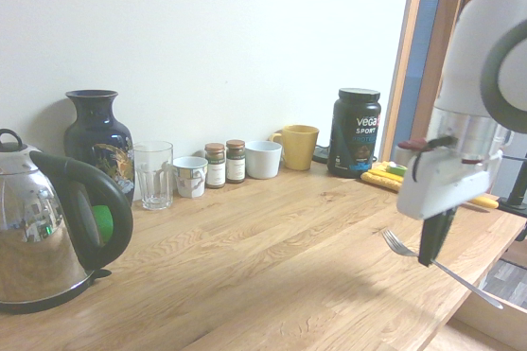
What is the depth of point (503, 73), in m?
0.319
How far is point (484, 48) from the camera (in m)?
0.398
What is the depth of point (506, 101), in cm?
32.4
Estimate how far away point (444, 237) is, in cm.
52.9
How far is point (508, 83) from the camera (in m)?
0.317
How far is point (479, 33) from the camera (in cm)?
39.9
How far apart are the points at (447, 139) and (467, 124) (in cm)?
2.7
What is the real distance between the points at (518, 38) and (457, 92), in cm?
12.0
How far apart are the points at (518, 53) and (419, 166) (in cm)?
14.6
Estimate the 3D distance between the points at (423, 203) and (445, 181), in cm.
5.0
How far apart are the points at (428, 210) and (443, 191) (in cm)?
3.3
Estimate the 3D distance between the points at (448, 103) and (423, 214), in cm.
13.6
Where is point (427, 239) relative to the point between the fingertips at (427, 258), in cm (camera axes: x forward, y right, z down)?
-2.2, -0.9, -3.0
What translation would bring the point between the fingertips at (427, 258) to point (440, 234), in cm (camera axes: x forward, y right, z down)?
-3.3, 0.4, -3.9
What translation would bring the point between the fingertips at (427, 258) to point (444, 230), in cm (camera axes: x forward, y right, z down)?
-2.8, 1.2, -4.4
